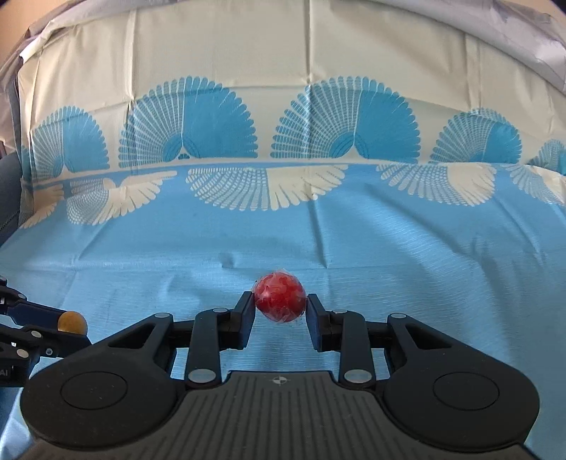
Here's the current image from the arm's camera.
How much jaw opening does the plastic-wrapped red fruit at (279,296) require?
Answer:
Approximately 0.024 m.
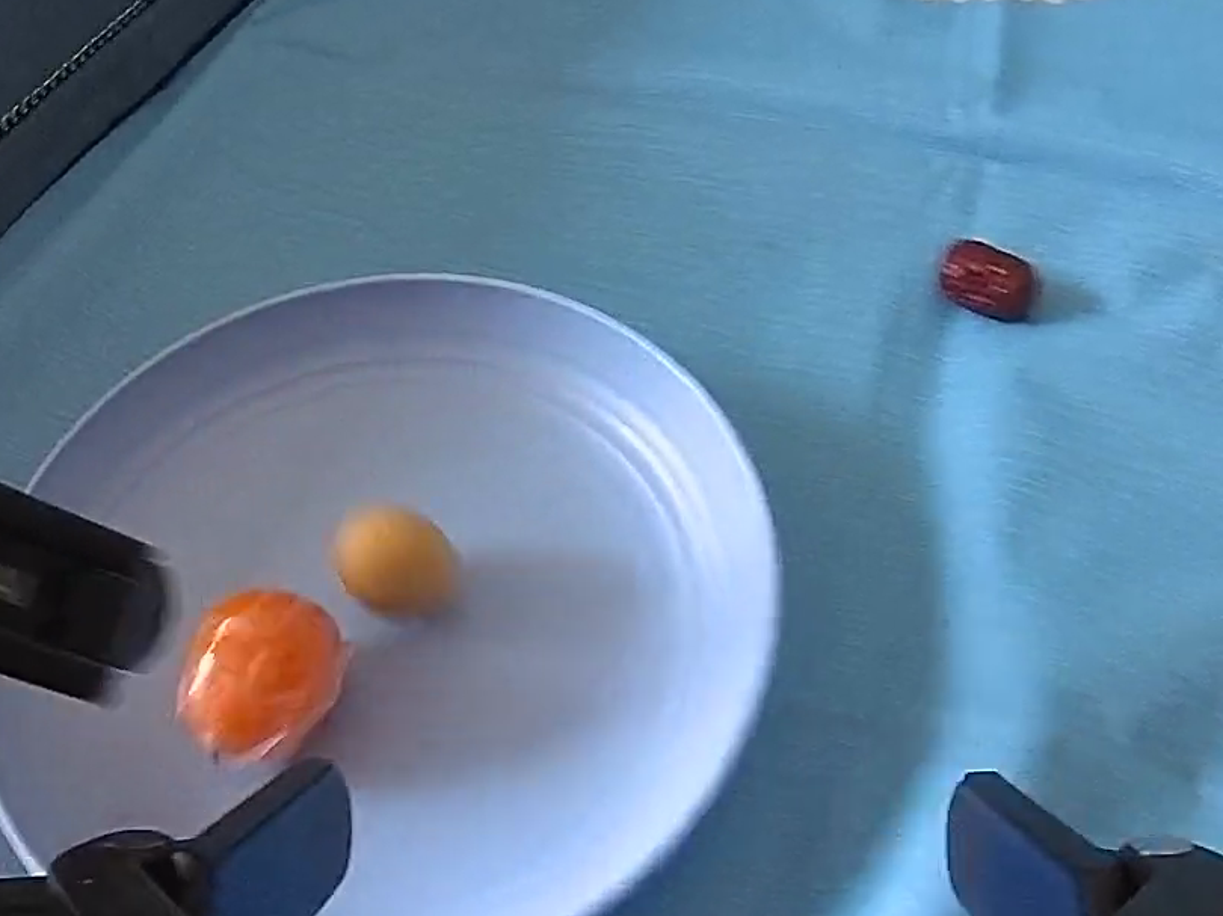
How much jaw opening does the brownish-yellow round fruit at (396,559) require?
Answer:
Approximately 0.029 m.
